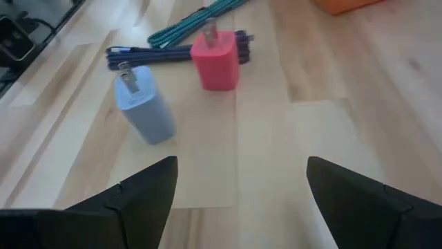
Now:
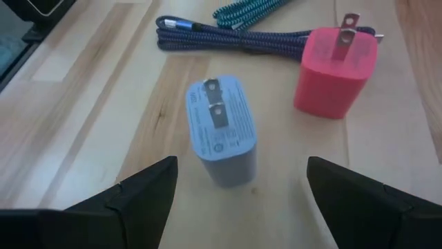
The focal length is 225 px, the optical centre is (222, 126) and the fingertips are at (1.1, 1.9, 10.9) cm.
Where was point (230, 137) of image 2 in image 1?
[140, 96]
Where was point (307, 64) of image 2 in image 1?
[194, 53]
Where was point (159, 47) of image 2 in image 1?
[110, 68]
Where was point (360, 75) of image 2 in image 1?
[225, 52]
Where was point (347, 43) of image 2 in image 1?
[212, 35]
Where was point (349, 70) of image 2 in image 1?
[218, 51]
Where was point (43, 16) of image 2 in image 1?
[16, 61]
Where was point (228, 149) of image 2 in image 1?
[138, 101]
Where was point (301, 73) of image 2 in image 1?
[195, 61]
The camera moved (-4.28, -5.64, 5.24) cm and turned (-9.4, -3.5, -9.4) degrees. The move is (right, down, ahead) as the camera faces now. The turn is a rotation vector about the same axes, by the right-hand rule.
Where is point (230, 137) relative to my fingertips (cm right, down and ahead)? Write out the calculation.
Same point in image 1: (140, 96)
Lens distortion: small
With the camera's turn undone = (140, 96) rotated by (9.4, 3.5, 9.4) degrees = (161, 46)
Shift in y = 46 - 137 = -91 px
Pixels from centre = 46 - 126 = -80 px
Depth = (focal length * move down - pixels from centre * move ahead) / shift = (225 * (-5.64) - (-80) * 5.24) / (-91) = (-1269 - (-419.2)) / (-91) = -849.8 / (-91) = 9.3 cm
Right of the camera = (x - centre x) * depth / focal length = (230 - 222) * 9.3 / 225 = 0.3 cm
Down from the camera = (y - centre y) * depth / focal length = (137 - 126) * 9.3 / 225 = 0.5 cm
Offset = (right, down, depth) - fingertips = (0.3, 0.5, 9.3) - (1.1, 1.9, 10.9) = (-0.8, -1.4, -1.6) cm
Between the fingers? no
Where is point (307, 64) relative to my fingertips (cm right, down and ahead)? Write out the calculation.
Same point in image 1: (194, 53)
Lens distortion: small
With the camera's turn undone = (194, 53) rotated by (9.4, 3.5, 9.4) degrees = (223, 7)
Shift in x = 223 - 307 = -84 px
Pixels from centre = 223 - 222 = 1 px
Depth = (focal length * move right - pixels from centre * move ahead) / shift = (225 * (-4.28) - 1 * 5.24) / (-84) = (-963 - 5.24) / (-84) = -968.24 / (-84) = 11.5 cm
Right of the camera = (x - centre x) * depth / focal length = (307 - 222) * 11.5 / 225 = 4.3 cm
Down from the camera = (y - centre y) * depth / focal length = (64 - 126) * 11.5 / 225 = -3.2 cm
Offset = (right, down, depth) - fingertips = (4.3, -3.2, 11.5) - (1.1, 1.9, 10.9) = (3.2, -5.1, 0.6) cm
Between the fingers? no
